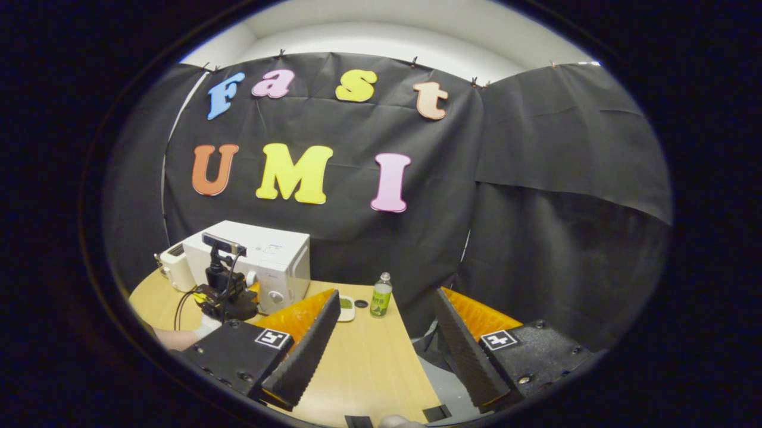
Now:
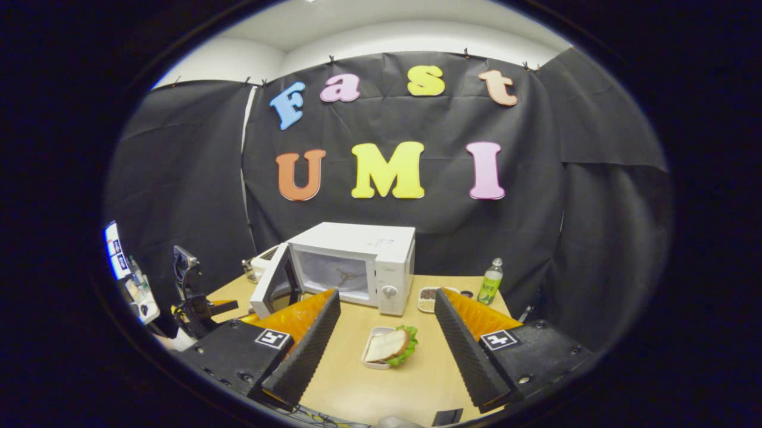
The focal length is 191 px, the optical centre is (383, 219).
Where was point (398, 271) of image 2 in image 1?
[280, 278]
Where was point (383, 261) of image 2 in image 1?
[266, 267]
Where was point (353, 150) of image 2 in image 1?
[265, 148]
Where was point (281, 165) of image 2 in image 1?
[198, 157]
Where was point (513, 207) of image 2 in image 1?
[415, 221]
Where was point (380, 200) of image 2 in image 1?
[282, 202]
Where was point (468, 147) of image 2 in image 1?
[377, 157]
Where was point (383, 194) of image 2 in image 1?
[286, 196]
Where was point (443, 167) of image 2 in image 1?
[349, 175]
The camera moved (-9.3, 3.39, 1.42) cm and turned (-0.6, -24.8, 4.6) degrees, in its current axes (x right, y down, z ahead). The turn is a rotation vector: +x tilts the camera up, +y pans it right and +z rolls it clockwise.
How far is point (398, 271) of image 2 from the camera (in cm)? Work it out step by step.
Same point in image 1: (280, 278)
Lens distortion: too large to triangulate
Depth ≈ 48.8 cm
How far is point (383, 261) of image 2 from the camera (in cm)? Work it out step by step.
Same point in image 1: (266, 267)
Lens distortion: too large to triangulate
Depth ≈ 49.2 cm
